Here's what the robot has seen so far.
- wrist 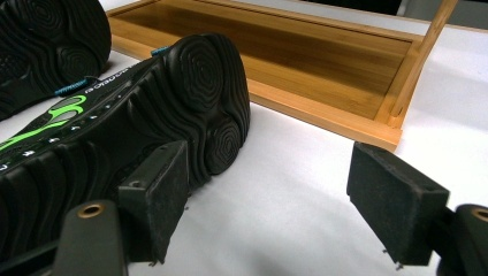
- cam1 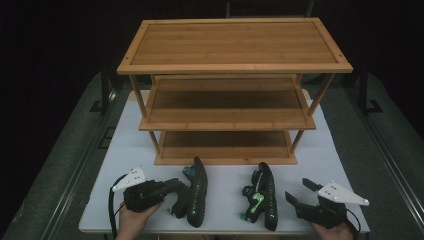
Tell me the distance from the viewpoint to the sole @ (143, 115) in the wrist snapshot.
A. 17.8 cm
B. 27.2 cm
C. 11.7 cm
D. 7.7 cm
C
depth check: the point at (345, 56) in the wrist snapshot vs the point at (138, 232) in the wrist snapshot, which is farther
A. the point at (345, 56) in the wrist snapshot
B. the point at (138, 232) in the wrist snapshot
A
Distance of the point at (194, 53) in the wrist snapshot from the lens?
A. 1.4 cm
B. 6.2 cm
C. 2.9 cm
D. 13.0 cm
D
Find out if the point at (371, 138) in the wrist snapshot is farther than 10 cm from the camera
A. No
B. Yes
B
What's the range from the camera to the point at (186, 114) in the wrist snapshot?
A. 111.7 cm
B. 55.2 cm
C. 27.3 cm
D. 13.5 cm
D
